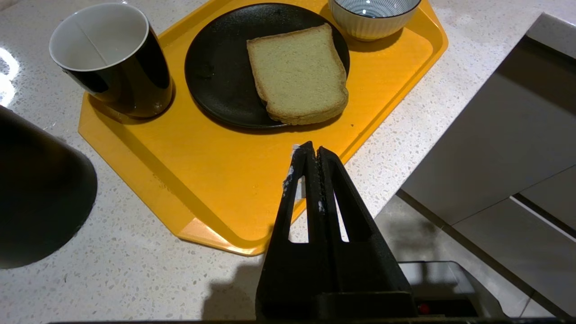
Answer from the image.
3D distance between the matte black cylinder and the bread: 27.7 centimeters
far object the matte black cylinder vs the bread: the bread
width of the bread: 10.5 centimeters
